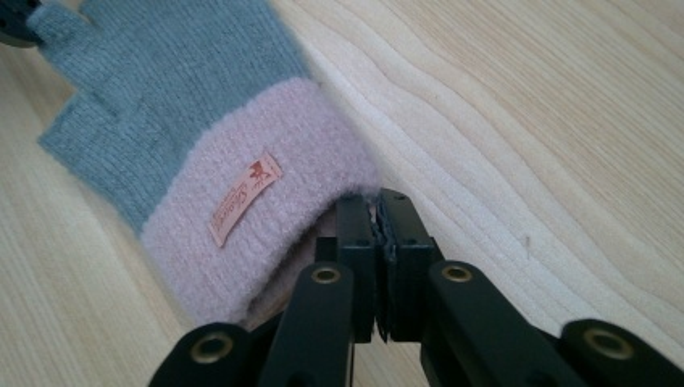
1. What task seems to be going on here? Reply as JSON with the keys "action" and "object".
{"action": "gripping or reaching for the cuff", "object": "knitted glove"}
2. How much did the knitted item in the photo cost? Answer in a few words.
Can't tell from the photo.
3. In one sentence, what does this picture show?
A black robotic gripper is at the edge of the pink cuff of a blue-grey knitted glove with short fingers, which lies on a light wood-grain surface.
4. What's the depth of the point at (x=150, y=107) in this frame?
About 15 cm
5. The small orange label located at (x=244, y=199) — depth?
About 12 cm
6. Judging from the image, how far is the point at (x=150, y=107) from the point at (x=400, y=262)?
About 13 cm
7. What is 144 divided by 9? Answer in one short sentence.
144 divided by 9 is 16.
